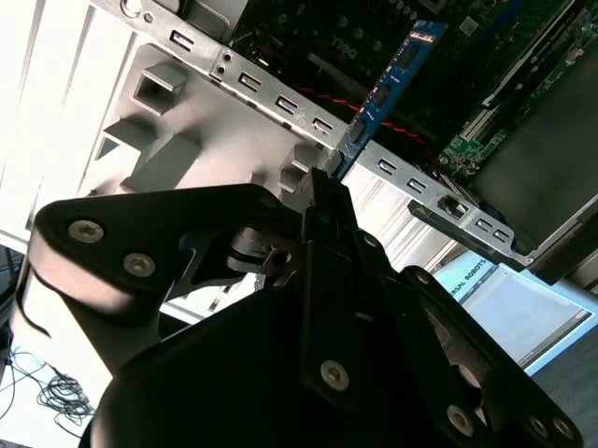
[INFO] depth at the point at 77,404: 1699 millimetres
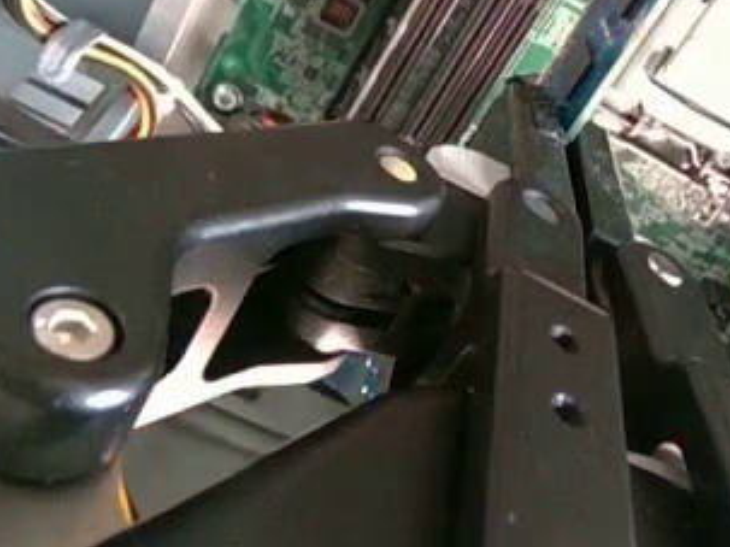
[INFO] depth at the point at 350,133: 119 millimetres
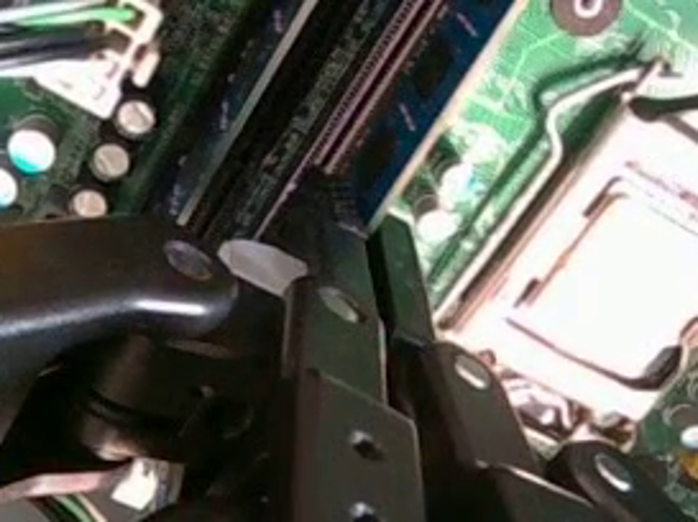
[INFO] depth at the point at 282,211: 174 millimetres
